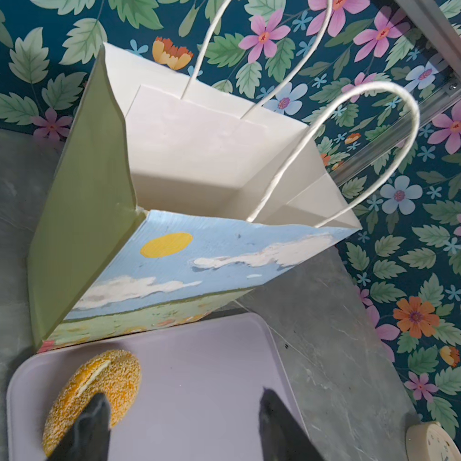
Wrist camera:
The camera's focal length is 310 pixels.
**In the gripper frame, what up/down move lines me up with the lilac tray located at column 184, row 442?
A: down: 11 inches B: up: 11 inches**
A

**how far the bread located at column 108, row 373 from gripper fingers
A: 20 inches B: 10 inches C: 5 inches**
B

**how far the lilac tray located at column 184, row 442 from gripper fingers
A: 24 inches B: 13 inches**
B

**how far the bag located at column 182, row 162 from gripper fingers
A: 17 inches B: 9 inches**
B

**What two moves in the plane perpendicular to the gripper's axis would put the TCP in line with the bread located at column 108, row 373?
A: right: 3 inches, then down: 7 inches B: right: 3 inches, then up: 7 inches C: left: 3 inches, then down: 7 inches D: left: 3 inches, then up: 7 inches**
C

